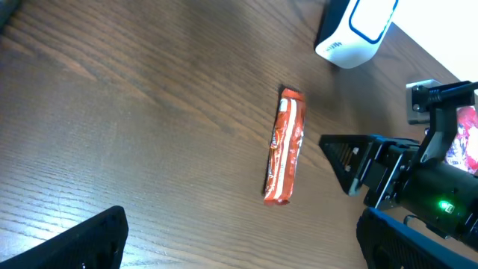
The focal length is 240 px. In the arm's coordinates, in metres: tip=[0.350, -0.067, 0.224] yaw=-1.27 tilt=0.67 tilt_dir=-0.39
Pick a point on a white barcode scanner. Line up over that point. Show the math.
White barcode scanner: pixel (357, 19)
Going straight down, the gripper lands at: (156, 168)
Offset right in the image ≈ 0.265 m
Offset up in the image ≈ 0.216 m
Image right, in the arm's axes = (cos(yaw), sin(yaw)) = (cos(-1.27), sin(-1.27)) = (0.296, -0.955)
Image up, in the arm's axes = (-sin(yaw), cos(yaw)) = (0.955, 0.296)
Move = offset right × image right + offset up × image up = 0.265 × (0.296, -0.955) + 0.216 × (0.955, 0.296) = (0.285, -0.189) m
New position = tip + move = (0.350, -0.067) + (0.285, -0.189) = (0.635, -0.256) m
Length of the move = √(0.285² + (-0.189)²) = 0.342 m
Lined up before moving (within 0.02 m)? 0.342 ≥ 0.02, so no
